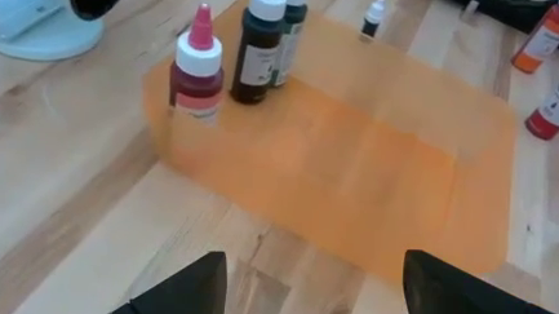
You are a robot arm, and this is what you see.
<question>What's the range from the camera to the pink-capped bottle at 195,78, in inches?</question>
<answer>The camera is 10.0 inches from the pink-capped bottle at 195,78.</answer>
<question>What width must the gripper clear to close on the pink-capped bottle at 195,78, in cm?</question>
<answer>Just about 2.8 centimeters.</answer>
